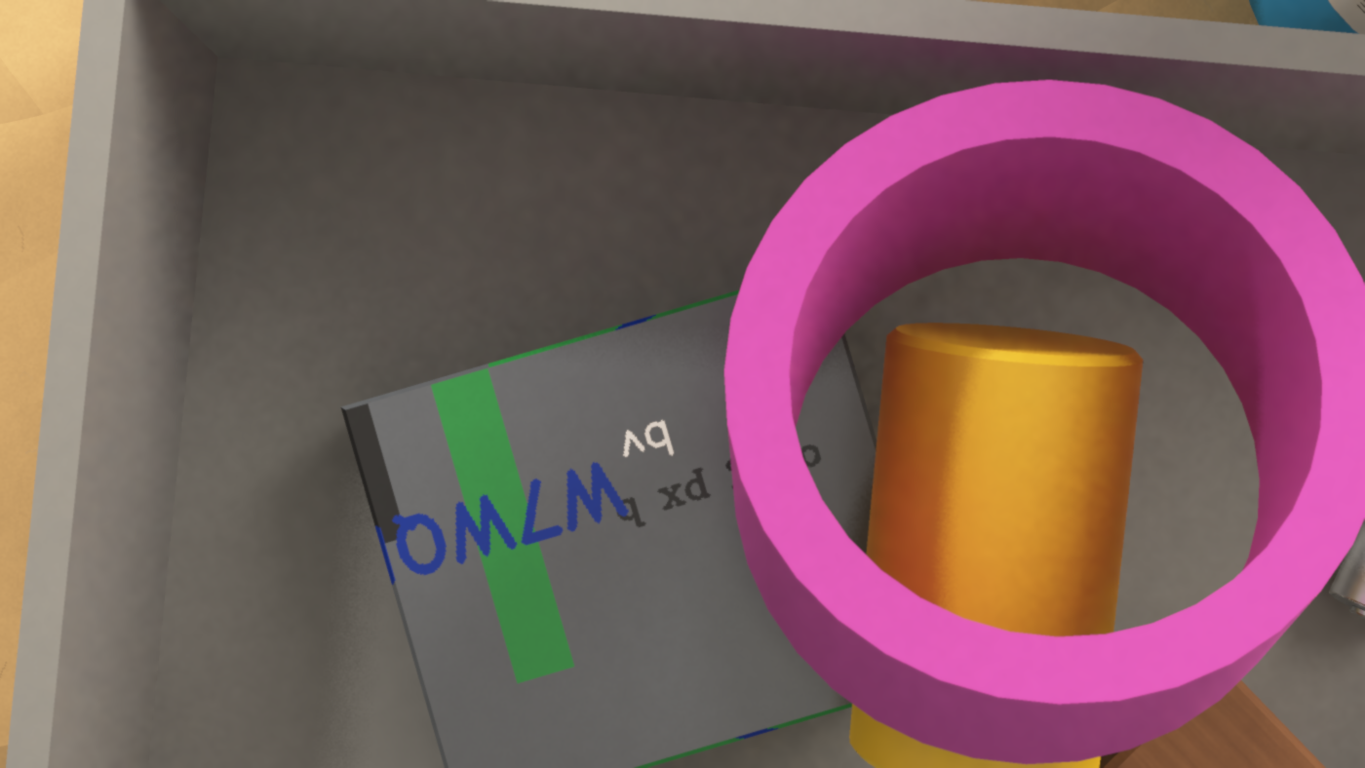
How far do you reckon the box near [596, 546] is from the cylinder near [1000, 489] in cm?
8.1 centimeters

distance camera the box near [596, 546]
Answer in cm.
41.1 centimeters

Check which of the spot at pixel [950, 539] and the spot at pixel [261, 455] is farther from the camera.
the spot at pixel [261, 455]

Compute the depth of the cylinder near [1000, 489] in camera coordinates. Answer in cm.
36.4 centimeters

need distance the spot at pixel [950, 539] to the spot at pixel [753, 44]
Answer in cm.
8.9 centimeters

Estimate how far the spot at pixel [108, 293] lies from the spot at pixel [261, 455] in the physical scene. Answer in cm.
7.0 centimeters

